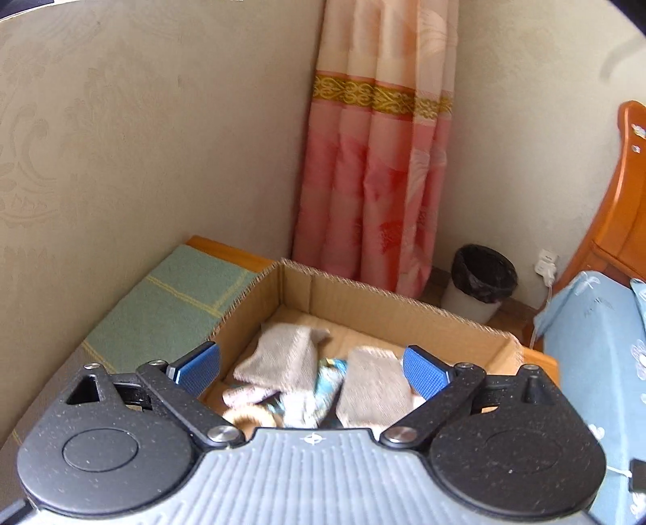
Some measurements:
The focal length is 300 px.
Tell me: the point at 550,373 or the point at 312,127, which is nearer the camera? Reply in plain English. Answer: Between the point at 550,373 and the point at 312,127, the one that comes first in depth is the point at 550,373.
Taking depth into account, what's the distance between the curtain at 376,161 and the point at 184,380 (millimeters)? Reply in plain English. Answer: The distance of the curtain at 376,161 from the point at 184,380 is about 633 millimetres.
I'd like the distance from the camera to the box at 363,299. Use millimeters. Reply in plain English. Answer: Seen from the camera, the box at 363,299 lies at a depth of 280 millimetres.
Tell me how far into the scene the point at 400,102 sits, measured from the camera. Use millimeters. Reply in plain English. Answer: The z-distance from the camera to the point at 400,102 is 533 millimetres.
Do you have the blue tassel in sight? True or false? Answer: False.
